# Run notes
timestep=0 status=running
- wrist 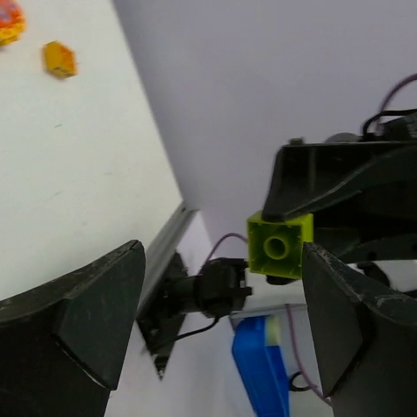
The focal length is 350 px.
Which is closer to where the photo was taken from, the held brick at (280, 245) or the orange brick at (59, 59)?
the held brick
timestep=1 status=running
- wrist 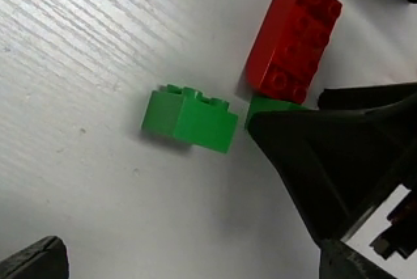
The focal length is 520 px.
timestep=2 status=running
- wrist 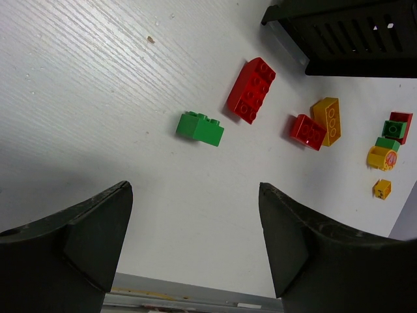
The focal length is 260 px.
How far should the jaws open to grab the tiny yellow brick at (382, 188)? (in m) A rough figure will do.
0.04 m
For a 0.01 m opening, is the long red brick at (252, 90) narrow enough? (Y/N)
N
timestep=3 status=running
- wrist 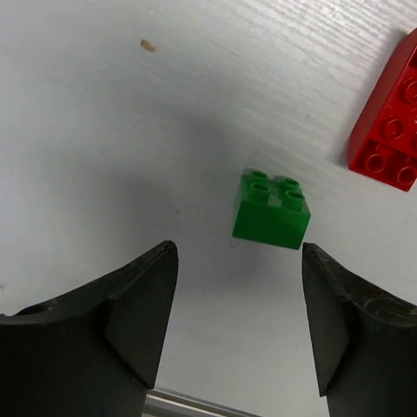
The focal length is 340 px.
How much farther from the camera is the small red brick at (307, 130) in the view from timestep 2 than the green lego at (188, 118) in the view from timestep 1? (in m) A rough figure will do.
0.11 m
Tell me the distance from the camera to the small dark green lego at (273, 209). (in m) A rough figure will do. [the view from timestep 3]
0.15 m
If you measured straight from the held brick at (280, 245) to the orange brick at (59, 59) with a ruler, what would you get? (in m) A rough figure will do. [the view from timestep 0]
0.38 m
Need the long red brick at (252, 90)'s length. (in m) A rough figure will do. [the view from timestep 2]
0.06 m
